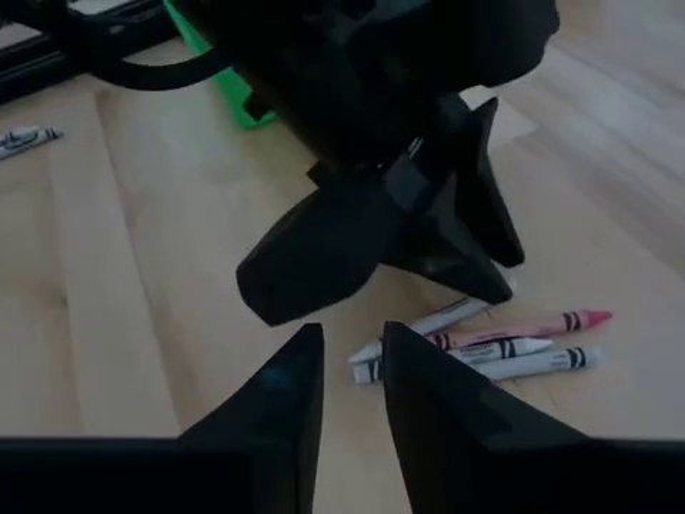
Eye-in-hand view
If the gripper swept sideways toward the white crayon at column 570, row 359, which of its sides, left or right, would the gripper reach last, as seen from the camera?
Right
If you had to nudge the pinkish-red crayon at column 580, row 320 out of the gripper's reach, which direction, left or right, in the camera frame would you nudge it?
Right
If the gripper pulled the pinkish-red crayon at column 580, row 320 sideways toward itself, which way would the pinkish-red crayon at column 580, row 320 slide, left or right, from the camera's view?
Left
